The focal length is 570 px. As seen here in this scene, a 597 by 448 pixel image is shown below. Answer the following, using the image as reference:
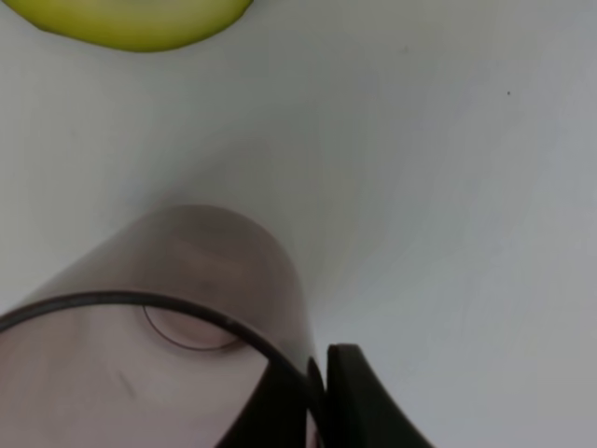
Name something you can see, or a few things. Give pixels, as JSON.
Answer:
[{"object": "cup wall", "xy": [187, 271]}]

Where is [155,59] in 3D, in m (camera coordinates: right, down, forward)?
(-0.041, -0.046, 0.165)

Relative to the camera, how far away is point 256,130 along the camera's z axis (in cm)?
16.9

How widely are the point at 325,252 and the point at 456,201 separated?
0.043 metres

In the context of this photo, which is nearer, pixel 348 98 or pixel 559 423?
pixel 348 98

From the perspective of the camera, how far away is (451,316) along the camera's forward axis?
18.0 cm

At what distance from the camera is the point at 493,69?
162 mm

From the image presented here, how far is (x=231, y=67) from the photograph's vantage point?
6.49 inches

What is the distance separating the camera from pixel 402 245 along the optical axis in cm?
17.5

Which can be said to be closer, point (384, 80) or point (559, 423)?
point (384, 80)

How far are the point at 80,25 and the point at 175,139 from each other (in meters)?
0.040

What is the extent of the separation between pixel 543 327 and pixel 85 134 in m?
0.153

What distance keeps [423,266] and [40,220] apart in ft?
0.392

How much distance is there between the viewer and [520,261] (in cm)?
17.5

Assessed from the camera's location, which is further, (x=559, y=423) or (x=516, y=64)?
(x=559, y=423)

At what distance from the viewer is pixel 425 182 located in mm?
170

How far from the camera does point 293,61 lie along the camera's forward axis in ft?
0.537

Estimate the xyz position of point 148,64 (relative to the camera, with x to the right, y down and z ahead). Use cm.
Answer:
(-4.3, -4.5, 16.6)
